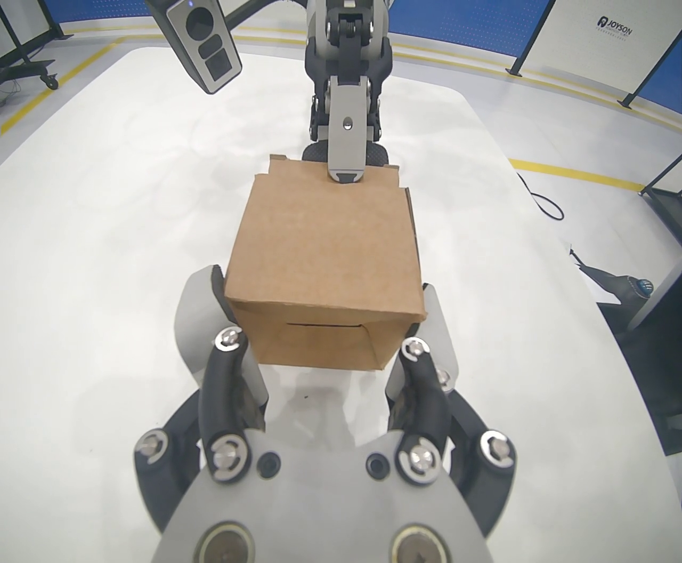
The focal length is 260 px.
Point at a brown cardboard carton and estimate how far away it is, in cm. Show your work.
Location: (325, 251)
Edges: (231, 256), (420, 270)
Span in the image = √((420 − 231)² + (270 − 256)²) = 190 px
True span ≈ 7.8 cm
Distance from the camera = focal length × true span / span in the image = 260 × 7.8 / 190 = 10.7 cm
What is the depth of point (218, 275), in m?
0.102
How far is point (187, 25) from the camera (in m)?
0.137
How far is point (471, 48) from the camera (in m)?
2.323
